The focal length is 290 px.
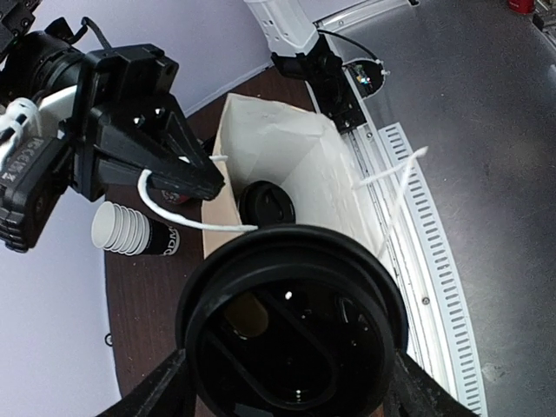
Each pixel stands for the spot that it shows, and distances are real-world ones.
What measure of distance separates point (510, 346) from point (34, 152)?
0.51 metres

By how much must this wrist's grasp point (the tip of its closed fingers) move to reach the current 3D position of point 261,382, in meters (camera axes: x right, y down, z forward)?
(-0.010, 0.003, -0.004)

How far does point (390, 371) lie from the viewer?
0.264ft

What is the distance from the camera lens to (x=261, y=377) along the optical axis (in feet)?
0.29

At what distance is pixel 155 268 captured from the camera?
2.051 ft

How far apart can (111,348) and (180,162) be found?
800 millimetres

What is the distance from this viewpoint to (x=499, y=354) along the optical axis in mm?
299

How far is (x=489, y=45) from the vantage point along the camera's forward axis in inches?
15.09

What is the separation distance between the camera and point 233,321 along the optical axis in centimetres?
8.7

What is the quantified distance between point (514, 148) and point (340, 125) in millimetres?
293

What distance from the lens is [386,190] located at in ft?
1.41

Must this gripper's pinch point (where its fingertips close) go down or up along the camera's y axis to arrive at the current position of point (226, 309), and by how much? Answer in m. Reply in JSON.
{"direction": "up", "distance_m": 0.025}

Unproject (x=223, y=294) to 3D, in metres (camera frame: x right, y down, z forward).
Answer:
(-0.018, 0.022, 0.081)

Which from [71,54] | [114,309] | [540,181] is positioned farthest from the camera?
[114,309]

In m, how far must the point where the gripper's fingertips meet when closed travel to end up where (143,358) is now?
0.67

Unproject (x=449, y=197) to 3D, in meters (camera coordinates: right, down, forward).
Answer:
(0.239, -0.029, 0.382)

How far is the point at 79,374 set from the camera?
56.2 centimetres

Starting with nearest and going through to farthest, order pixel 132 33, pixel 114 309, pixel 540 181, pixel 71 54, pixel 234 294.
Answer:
pixel 234 294 < pixel 71 54 < pixel 540 181 < pixel 132 33 < pixel 114 309

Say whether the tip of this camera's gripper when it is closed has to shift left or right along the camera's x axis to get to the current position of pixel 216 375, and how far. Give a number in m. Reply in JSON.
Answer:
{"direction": "left", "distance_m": 0.025}

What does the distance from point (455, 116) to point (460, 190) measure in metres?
0.13

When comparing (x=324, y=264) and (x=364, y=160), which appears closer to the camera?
(x=324, y=264)

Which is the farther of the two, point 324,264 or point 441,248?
point 441,248

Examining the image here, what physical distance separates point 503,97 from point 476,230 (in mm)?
234

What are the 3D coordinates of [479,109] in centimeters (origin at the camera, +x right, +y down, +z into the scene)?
(31.2, -17.4, 38.0)

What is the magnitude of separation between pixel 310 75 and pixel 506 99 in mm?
330

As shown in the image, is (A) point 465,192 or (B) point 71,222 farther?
(B) point 71,222

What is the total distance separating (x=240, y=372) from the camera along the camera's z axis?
87 mm
